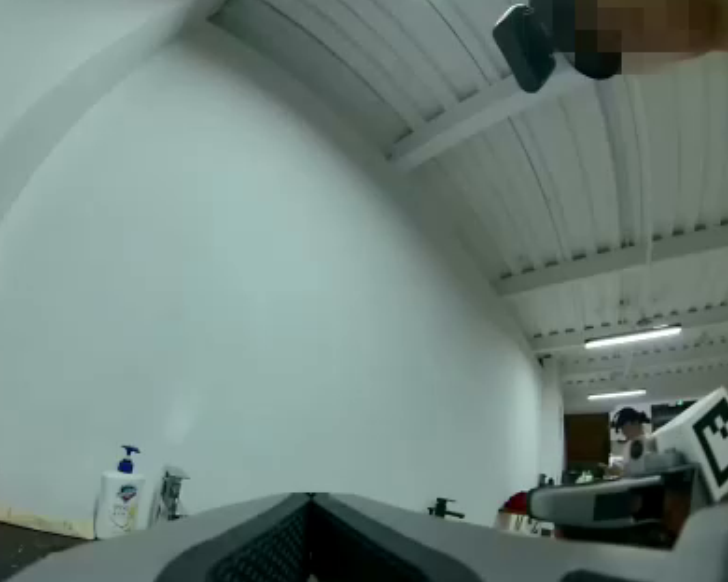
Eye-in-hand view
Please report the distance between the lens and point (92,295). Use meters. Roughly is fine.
0.46 m
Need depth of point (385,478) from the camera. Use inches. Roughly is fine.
38 in
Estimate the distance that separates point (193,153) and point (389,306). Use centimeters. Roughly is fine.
96 cm
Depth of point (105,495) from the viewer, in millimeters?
295 mm
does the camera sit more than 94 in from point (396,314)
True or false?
false
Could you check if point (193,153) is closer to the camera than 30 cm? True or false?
false
